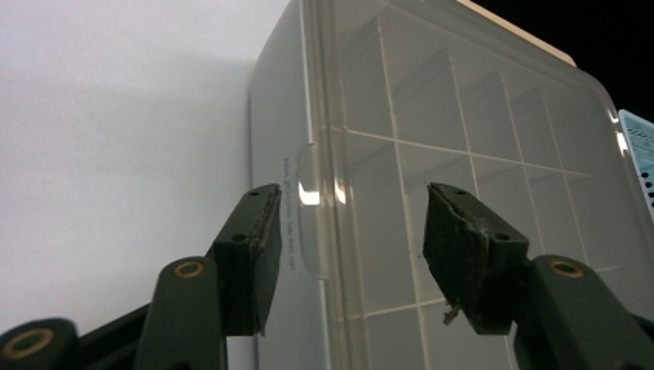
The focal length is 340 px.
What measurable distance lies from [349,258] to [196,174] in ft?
0.34

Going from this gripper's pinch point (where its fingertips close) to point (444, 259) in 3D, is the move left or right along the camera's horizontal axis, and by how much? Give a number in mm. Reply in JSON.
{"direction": "right", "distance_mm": 22}

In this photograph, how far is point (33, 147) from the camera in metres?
0.14

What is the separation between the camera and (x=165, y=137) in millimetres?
169

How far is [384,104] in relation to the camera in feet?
0.60

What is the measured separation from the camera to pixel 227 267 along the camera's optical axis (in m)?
0.07

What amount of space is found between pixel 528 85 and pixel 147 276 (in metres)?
0.29

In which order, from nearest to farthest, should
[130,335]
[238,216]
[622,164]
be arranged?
1. [130,335]
2. [238,216]
3. [622,164]

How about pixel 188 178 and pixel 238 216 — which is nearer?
pixel 238 216

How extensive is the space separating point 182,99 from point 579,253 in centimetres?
29.0

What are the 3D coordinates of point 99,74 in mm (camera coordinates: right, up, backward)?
(-110, 53, -161)

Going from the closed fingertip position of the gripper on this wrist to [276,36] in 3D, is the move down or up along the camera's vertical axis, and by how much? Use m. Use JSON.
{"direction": "up", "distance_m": 0.081}

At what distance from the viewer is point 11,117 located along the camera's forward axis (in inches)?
5.47

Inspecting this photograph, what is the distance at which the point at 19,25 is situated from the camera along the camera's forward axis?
0.488 ft

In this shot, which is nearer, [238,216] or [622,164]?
[238,216]

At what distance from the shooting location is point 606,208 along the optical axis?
10.71 inches

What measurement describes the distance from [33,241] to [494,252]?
0.17 m

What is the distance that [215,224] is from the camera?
0.17 m

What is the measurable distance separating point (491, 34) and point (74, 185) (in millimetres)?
262

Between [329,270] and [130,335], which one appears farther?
[329,270]

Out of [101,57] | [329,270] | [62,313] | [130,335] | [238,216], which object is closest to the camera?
[130,335]

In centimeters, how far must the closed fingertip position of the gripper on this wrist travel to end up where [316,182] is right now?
1.5

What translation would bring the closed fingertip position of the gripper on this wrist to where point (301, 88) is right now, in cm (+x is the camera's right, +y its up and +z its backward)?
(-2.0, 4.5, -1.7)

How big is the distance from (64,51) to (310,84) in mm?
122

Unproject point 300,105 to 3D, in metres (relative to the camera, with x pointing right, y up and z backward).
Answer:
(-0.011, 0.031, -0.131)

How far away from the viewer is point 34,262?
0.430 ft

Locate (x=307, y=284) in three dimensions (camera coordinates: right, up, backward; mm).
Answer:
(-6, -33, -110)
